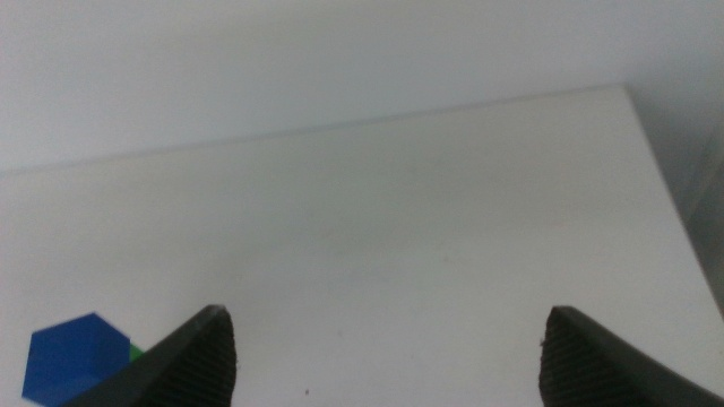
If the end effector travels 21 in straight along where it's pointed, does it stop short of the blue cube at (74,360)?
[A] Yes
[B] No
B
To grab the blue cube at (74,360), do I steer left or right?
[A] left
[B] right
A
